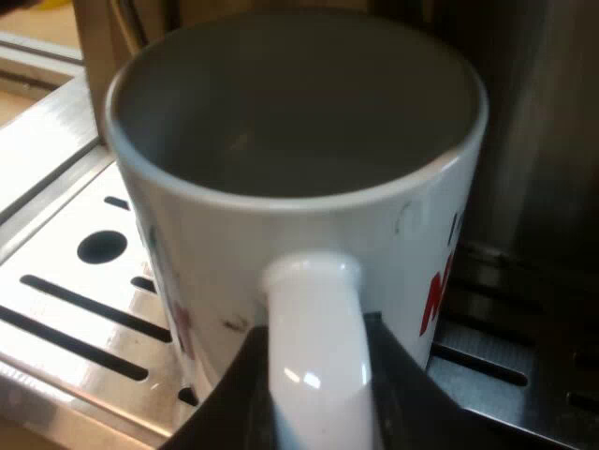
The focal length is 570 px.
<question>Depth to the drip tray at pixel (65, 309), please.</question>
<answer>21 cm</answer>
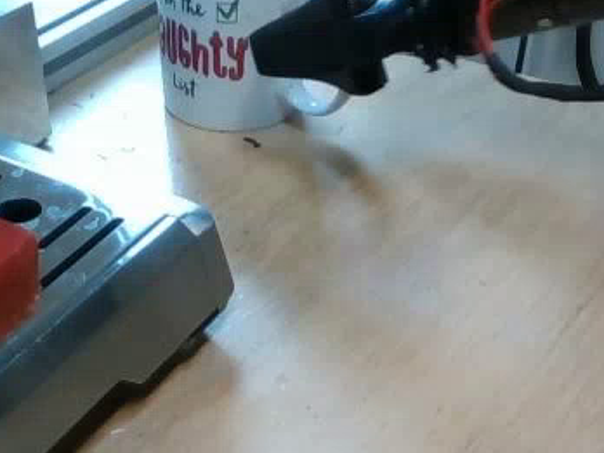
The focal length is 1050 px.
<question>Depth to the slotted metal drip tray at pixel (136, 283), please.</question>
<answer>39 cm</answer>
